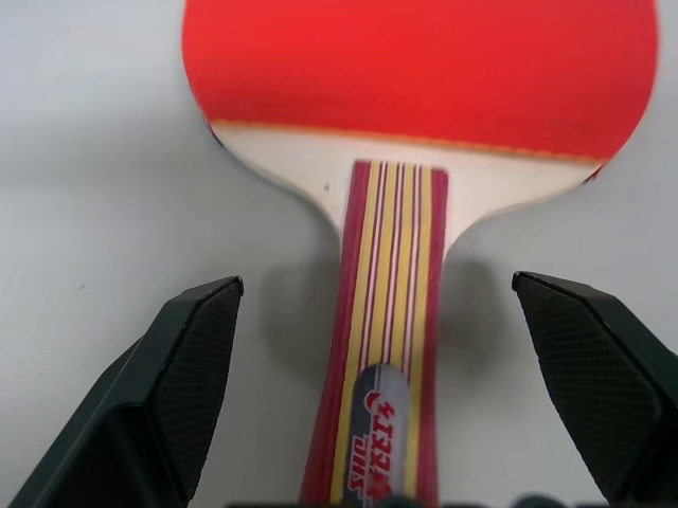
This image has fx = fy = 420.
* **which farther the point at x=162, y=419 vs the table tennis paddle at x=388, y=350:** the table tennis paddle at x=388, y=350
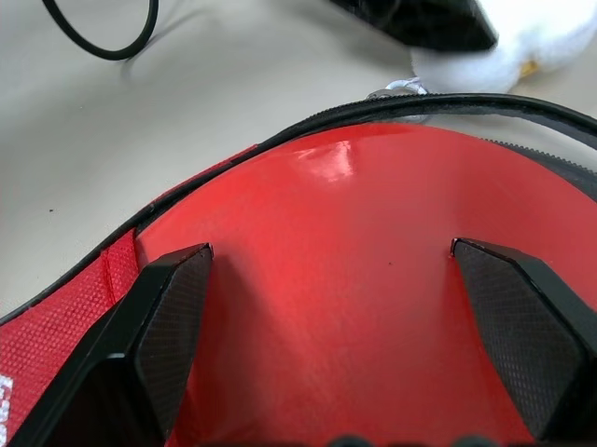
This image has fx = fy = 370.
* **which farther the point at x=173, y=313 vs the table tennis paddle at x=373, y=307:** the table tennis paddle at x=373, y=307
